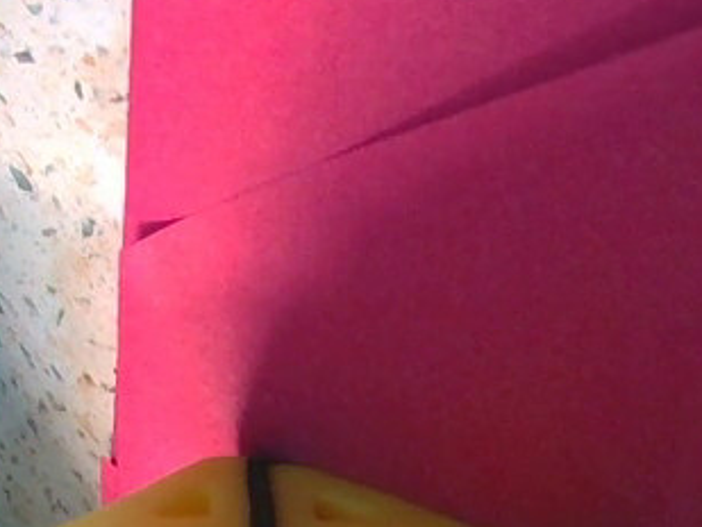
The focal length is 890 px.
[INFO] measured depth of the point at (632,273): 0.06 m
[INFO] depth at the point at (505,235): 0.06 m
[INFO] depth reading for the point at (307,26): 0.07 m
